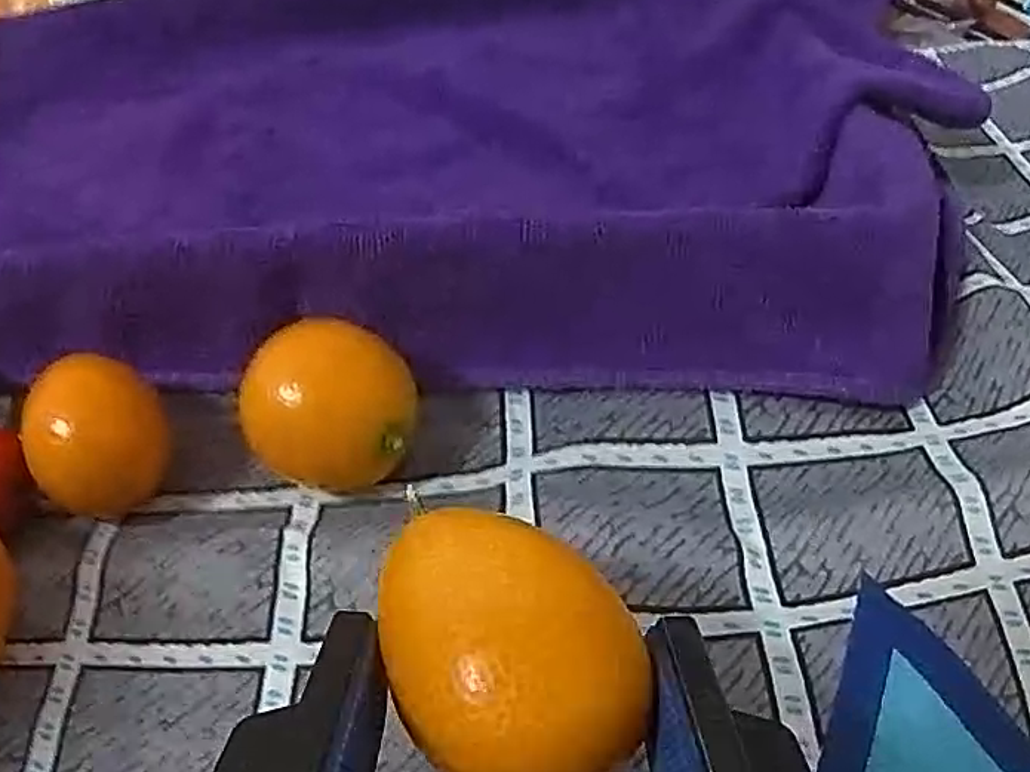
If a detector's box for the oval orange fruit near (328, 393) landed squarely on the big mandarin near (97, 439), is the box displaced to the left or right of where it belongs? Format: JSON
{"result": "left"}

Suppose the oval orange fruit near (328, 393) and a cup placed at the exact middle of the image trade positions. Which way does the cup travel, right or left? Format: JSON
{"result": "left"}

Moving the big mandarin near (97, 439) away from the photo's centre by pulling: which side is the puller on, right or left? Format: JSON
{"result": "left"}

